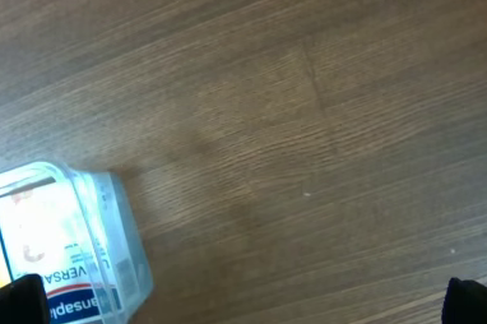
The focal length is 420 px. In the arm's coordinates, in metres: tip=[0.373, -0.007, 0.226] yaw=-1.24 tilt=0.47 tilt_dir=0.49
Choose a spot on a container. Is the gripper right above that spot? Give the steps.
Container: at (114, 250)
Where the gripper would land: (280, 198)
Error right in the picture ≈ -0.123 m
Error up in the picture ≈ -0.038 m
Picture right, in the arm's axes = (cos(yaw), sin(yaw)) = (cos(-1.24), sin(-1.24)) = (0.325, -0.946)
Picture up, in the arm's axes = (-sin(yaw), cos(yaw)) = (0.946, 0.325)
Move = error right × picture right + error up × picture up = -0.123 × (0.325, -0.946) + (-0.038) × (0.946, 0.325) = (-0.076, 0.104) m
Target = tip + move = (0.373, -0.007) + (-0.076, 0.104) = (0.297, 0.097) m
Length of the move = √((-0.076)² + 0.104²) = 0.129 m
Lined up (within 0.02 m)? 0.129 ≥ 0.02, so no
